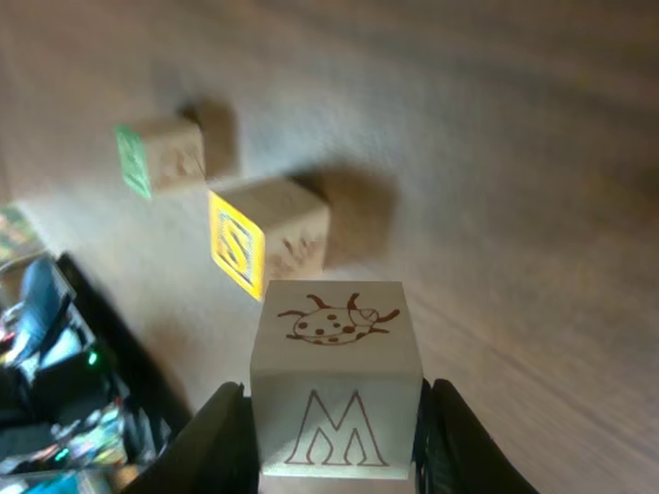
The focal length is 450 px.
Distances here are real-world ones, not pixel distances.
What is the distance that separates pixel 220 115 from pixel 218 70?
19mm

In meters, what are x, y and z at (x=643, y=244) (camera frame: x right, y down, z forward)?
(0.065, 0.000, 0.094)

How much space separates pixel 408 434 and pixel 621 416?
0.194 feet

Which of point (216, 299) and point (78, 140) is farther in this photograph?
point (78, 140)

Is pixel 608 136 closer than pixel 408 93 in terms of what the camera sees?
Yes

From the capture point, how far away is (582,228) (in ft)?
0.333

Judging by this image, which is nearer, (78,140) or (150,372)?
(78,140)

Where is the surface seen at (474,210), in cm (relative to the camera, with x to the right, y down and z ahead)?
(3.8, -1.0, 12.0)

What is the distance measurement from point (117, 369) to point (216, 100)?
1.098ft

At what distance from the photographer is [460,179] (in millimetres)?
120

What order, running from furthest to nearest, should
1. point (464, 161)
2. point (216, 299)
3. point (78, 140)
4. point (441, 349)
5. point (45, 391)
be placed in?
point (45, 391) > point (78, 140) > point (216, 299) > point (441, 349) > point (464, 161)

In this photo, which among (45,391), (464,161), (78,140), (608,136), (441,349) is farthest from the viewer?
(45,391)

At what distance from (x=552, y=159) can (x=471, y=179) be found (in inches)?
0.81

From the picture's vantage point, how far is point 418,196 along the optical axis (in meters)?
0.131

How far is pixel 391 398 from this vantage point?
84 mm

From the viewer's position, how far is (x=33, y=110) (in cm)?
44.9

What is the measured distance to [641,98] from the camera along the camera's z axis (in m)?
0.086

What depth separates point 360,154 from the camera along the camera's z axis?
0.142 meters

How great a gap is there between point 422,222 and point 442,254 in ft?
0.036

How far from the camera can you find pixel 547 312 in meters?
0.114

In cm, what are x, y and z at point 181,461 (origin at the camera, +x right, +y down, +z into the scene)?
(-2.0, 2.9, 6.0)

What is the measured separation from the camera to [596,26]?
3.45 inches

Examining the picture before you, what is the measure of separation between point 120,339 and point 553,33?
0.469m
